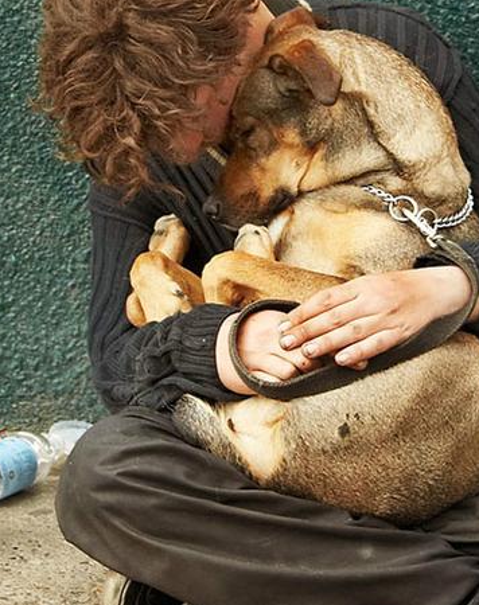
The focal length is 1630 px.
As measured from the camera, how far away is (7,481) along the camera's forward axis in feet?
14.1

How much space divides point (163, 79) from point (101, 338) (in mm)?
783

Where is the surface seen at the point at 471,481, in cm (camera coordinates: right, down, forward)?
(49, 38, 342)

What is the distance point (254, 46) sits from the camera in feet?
11.4

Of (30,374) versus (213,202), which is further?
(30,374)

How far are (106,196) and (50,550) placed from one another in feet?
2.91

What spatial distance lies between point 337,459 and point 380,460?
0.29 feet

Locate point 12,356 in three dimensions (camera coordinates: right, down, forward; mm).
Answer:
(-648, 156, 4664)

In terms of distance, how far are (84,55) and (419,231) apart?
2.63 ft

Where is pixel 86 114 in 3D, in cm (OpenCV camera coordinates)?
(-31, -38, 332)

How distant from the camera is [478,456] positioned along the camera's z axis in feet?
11.1

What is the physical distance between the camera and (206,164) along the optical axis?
377 cm

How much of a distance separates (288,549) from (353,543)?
13cm

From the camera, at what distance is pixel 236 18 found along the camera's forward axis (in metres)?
3.36

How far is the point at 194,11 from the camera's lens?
329 centimetres

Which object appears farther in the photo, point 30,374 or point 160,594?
point 30,374

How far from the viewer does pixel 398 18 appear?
3827 millimetres

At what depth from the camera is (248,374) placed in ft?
10.7

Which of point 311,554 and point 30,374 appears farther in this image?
point 30,374

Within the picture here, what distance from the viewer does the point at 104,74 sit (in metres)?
3.29

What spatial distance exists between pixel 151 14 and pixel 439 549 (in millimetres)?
1241
